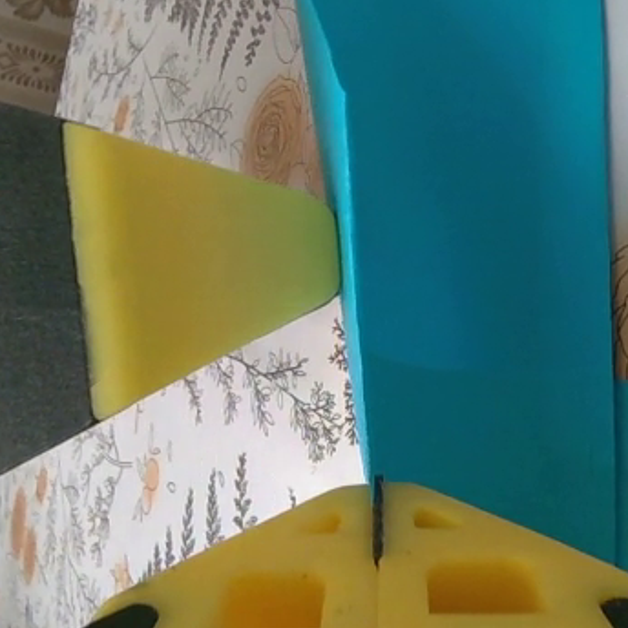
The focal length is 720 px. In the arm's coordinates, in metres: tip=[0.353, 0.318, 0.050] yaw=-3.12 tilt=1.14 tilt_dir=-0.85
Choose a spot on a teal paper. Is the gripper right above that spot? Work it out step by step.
Teal paper: at (455, 48)
Spot straight below the gripper: (524, 513)
Offset right in the picture ~ -0.001 m
Offset up in the picture ~ 0.081 m
Picture right, in the arm's axes = (cos(yaw), sin(yaw)) = (cos(-3.12), sin(-3.12)) = (-1.000, -0.022)
Picture up, in the arm's axes = (-sin(yaw), cos(yaw)) = (0.022, -1.000)
Move = offset right * picture right + offset up * picture up = -0.001 * (-1.000, -0.022) + 0.081 * (0.022, -1.000) = (0.003, -0.081) m
New position = tip + move = (0.353, 0.318) + (0.003, -0.081) = (0.356, 0.237) m
Length of the move = sqrt(0.003**2 + (-0.081)**2) = 0.081 m
Lined up (within 0.02 m)? 0.081 >= 0.02, so no
